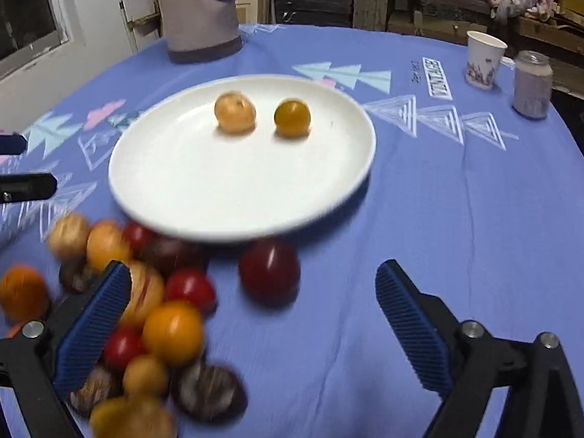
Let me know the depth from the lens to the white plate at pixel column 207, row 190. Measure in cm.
28.3 cm
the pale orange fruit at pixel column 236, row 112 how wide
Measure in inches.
1.8 in
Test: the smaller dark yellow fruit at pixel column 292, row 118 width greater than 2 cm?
Yep
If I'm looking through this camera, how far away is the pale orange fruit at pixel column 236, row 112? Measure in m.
0.330 m
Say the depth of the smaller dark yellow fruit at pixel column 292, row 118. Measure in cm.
30.7 cm
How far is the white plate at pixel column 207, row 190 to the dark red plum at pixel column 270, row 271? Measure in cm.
12.3 cm
